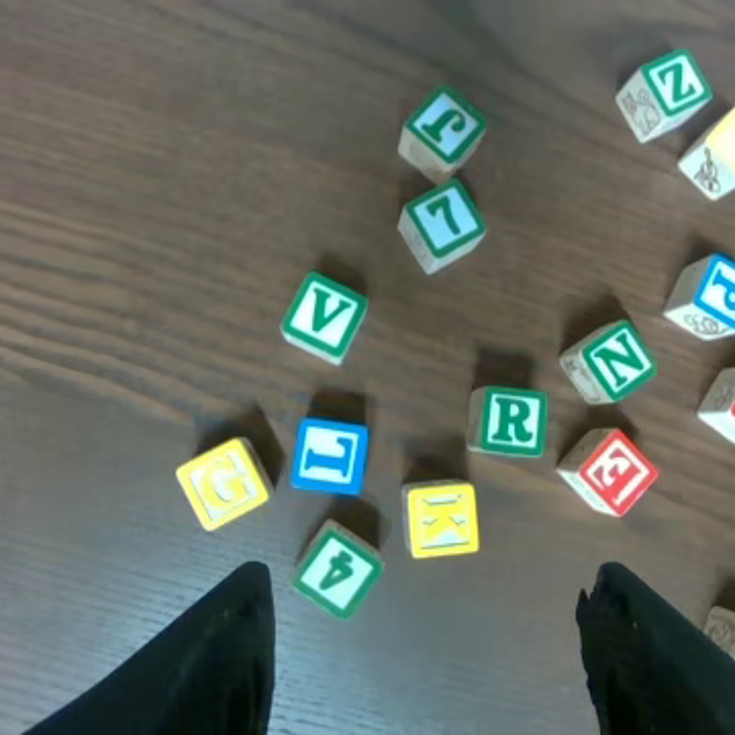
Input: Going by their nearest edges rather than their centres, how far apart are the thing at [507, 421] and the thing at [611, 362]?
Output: around 2.4 centimeters
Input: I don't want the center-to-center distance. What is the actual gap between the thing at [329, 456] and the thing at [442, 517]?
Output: around 1.8 centimeters
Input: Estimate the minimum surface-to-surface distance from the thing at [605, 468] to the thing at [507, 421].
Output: around 1.8 centimeters
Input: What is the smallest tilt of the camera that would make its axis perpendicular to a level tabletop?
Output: around 6 degrees
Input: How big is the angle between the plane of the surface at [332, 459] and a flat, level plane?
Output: around 0 degrees
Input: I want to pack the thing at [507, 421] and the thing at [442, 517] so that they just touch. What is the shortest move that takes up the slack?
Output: around 1.5 centimeters
